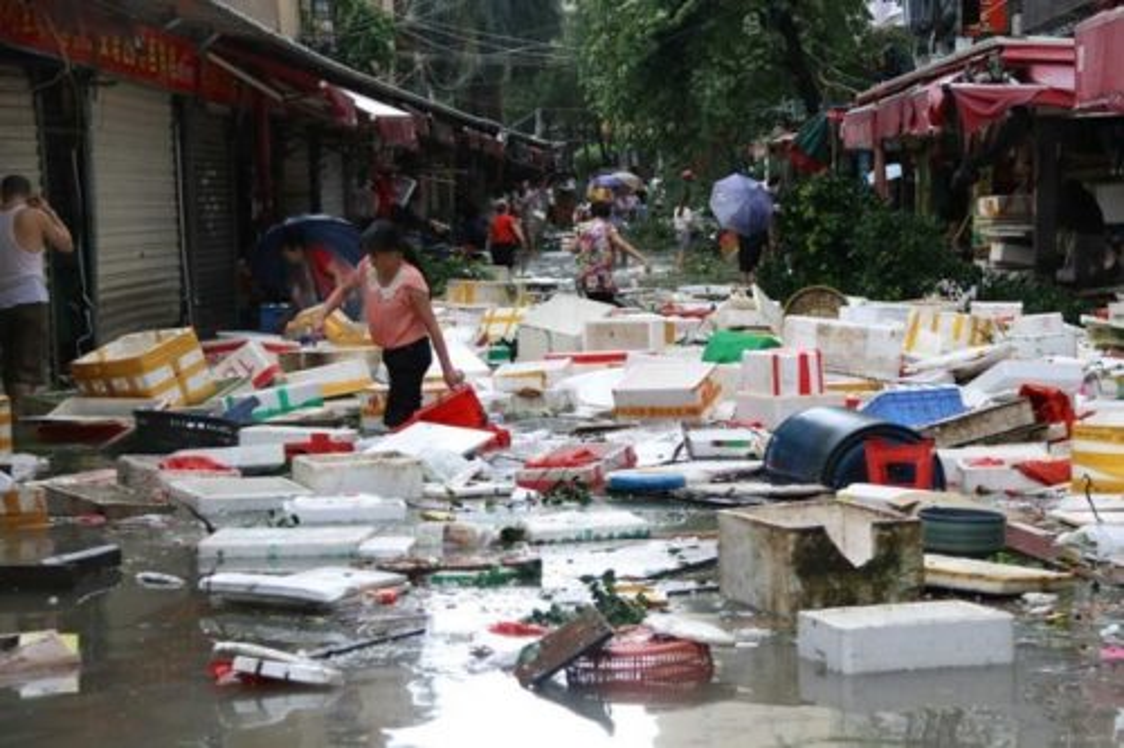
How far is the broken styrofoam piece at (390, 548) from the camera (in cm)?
778.1
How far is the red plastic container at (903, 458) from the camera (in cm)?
889.1
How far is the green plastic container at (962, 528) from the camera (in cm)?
754.3
